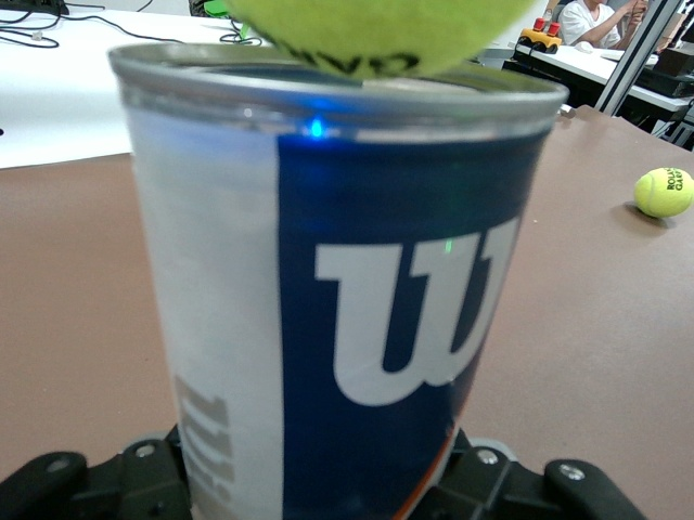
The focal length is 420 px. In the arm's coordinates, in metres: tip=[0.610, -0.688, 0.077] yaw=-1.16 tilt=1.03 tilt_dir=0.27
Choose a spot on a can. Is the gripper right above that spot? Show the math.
Can: pixel (326, 304)
Spot straight below the gripper: (324, 423)
Offset right in the image ≈ -0.014 m
Offset up in the image ≈ -0.042 m, ignoring height (the point only appears above the landing spot because of the viewpoint)
Image right, in the arm's axes = (cos(yaw), sin(yaw)) = (cos(-1.16), sin(-1.16)) = (0.399, -0.917)
Image up, in the arm's axes = (-sin(yaw), cos(yaw)) = (0.917, 0.399)
Move = offset right · image right + offset up · image up = -0.014 · (0.399, -0.917) + (-0.042) · (0.917, 0.399) = (-0.044, -0.004) m
Goal = tip + move = (0.610, -0.688) + (-0.044, -0.004) = (0.566, -0.692) m
Length of the move = √((-0.044)² + (-0.004)²) = 0.044 m
Lined up (within 0.02 m)? 0.044 ≥ 0.02, so no
